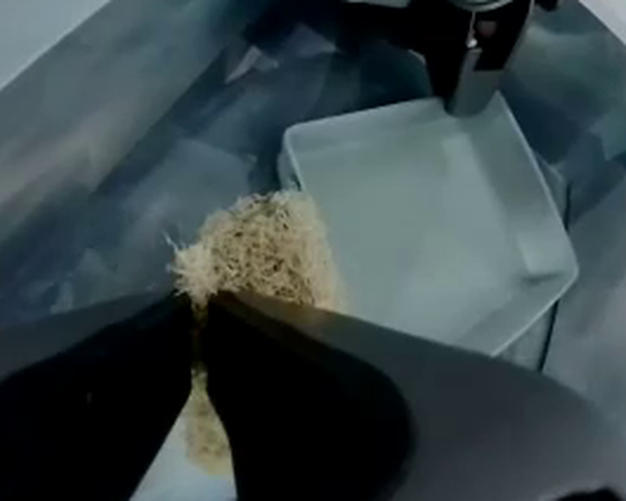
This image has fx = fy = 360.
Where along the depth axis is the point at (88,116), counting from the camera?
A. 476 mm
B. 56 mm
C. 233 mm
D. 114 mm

D

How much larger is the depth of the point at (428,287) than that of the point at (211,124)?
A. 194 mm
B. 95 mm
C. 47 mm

C

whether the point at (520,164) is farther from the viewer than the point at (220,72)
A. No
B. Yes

B

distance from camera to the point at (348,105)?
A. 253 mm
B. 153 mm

A

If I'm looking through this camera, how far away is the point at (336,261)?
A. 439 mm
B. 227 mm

B

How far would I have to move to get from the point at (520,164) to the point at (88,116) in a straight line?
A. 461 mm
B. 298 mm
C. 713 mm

B

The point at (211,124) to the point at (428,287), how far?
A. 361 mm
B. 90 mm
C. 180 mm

C

